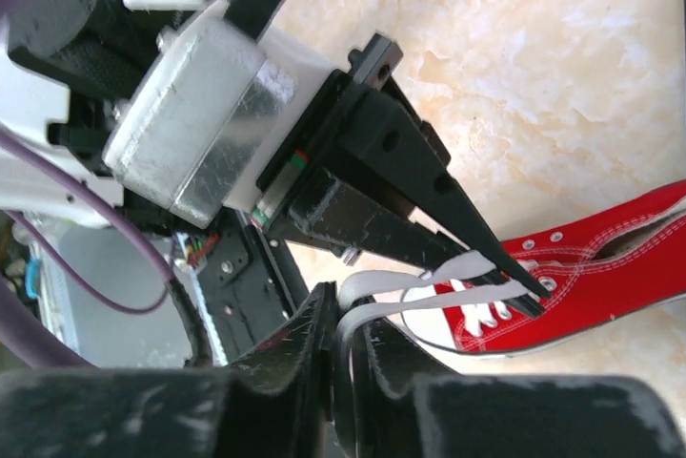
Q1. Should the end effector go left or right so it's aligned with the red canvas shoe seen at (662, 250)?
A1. Going by the photo, right.

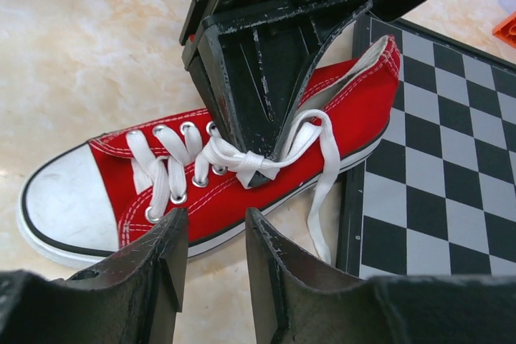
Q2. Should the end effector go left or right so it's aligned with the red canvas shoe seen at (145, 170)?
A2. Going by the photo, left.

